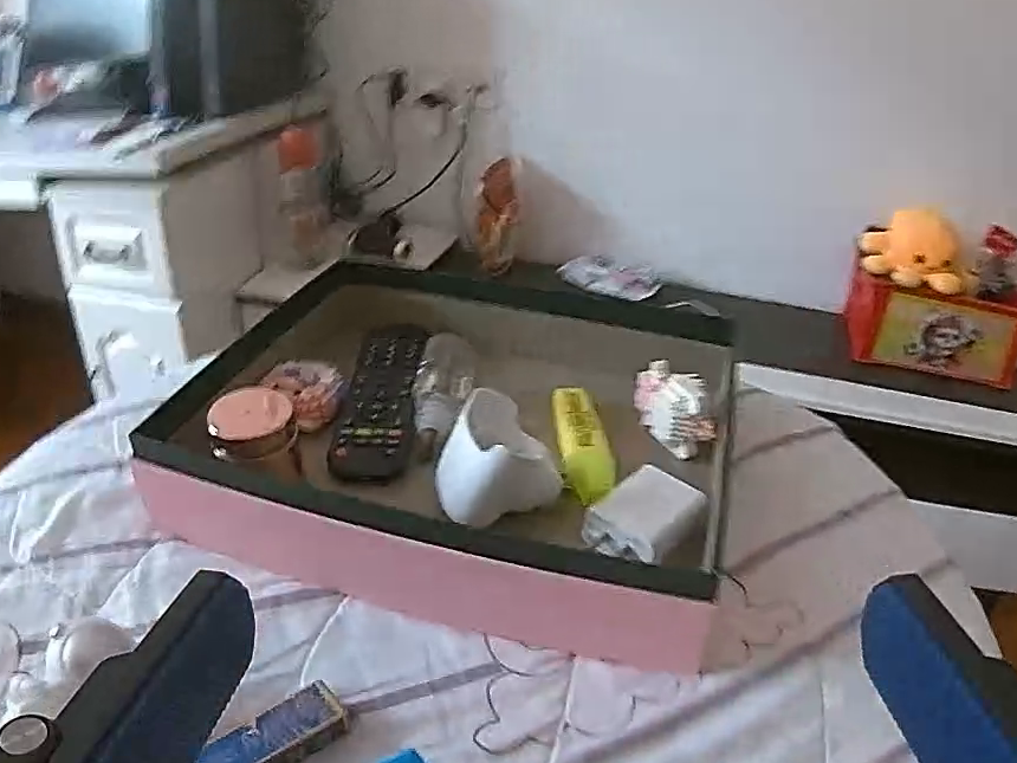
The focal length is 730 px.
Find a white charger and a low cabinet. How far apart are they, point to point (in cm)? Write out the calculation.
White charger: pixel (648, 510), depth ≈ 34.2 cm
Low cabinet: pixel (908, 414), depth ≈ 106.0 cm
Gap across the image ≈ 52.0 cm
Depth gap = 106.0 - 34.2 = 71.8 cm
Distance = √(gap across the image² + depth gap²) = √(52.0² + 71.8²) = 88.7 cm
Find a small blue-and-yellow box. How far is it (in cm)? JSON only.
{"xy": [264, 752], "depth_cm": 22.6}
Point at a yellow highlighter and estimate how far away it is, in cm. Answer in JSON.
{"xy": [580, 439], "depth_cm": 39.9}
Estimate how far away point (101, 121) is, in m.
1.182
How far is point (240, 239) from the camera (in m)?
1.206
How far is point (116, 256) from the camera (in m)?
1.052
